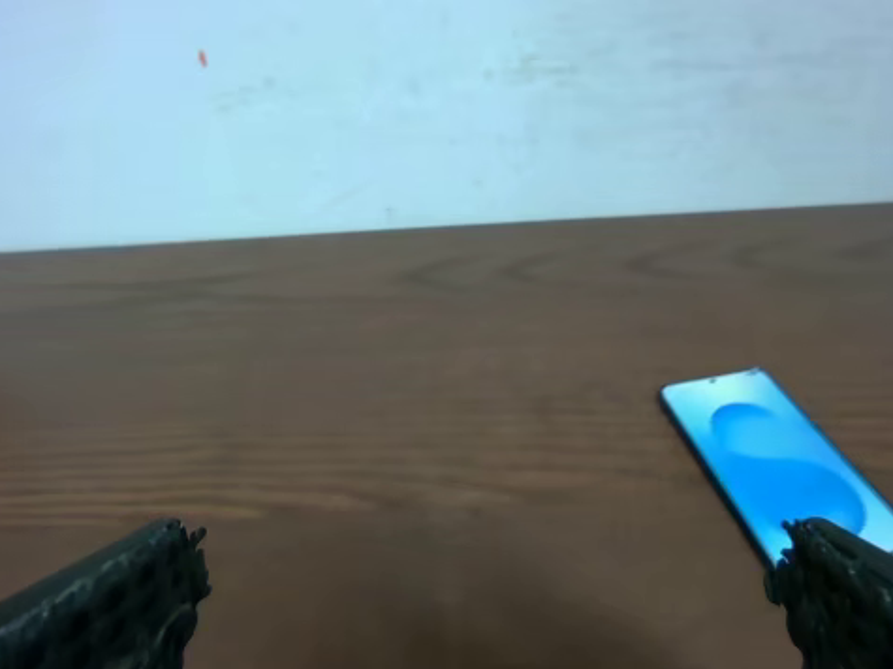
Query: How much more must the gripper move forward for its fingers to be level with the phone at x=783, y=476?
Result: ~18.5 cm
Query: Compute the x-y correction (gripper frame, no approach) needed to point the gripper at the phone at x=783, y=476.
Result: 15.8 cm to the right, 13.4 cm down
